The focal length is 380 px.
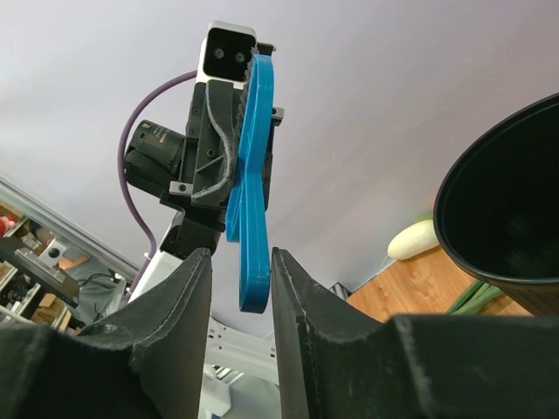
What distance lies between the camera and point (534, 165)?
48.2 centimetres

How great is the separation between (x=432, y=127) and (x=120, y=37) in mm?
621

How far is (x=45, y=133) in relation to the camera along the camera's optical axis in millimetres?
692

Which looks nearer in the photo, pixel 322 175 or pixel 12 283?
pixel 322 175

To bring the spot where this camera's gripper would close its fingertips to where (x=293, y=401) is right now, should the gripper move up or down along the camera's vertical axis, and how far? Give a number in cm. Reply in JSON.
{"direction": "down", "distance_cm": 2.6}

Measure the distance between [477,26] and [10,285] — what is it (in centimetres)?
439.8

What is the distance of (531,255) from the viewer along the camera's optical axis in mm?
529

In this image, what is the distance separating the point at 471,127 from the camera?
792mm

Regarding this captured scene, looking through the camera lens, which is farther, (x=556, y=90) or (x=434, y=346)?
(x=556, y=90)

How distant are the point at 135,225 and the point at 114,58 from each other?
1.153ft

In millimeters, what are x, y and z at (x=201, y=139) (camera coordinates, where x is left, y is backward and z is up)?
(62, -289, 55)

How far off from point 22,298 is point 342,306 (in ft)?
14.795

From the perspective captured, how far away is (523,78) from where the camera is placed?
2.475ft

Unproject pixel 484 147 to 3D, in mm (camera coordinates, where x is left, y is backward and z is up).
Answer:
(-246, -476, 75)

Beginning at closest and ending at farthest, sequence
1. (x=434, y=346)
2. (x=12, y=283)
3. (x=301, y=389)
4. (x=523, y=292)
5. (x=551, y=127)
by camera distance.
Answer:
(x=434, y=346) < (x=301, y=389) < (x=523, y=292) < (x=551, y=127) < (x=12, y=283)

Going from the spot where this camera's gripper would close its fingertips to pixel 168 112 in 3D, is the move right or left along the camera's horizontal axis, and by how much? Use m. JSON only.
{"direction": "left", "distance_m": 0.189}

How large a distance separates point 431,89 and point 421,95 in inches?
0.84

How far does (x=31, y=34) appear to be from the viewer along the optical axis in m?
0.609

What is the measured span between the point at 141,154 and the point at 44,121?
469 millimetres

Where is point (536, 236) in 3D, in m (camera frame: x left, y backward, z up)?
(-0.341, -0.532, -0.035)

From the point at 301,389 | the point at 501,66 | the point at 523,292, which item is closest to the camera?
the point at 301,389

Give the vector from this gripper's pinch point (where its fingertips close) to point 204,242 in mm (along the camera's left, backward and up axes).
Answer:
(62, -260, -19)

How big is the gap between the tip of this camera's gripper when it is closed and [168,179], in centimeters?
24.3

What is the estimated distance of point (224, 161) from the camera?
248 mm

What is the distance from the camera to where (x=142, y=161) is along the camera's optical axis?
0.359m

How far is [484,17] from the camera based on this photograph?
27.44 inches

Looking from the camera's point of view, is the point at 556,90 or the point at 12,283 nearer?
the point at 556,90
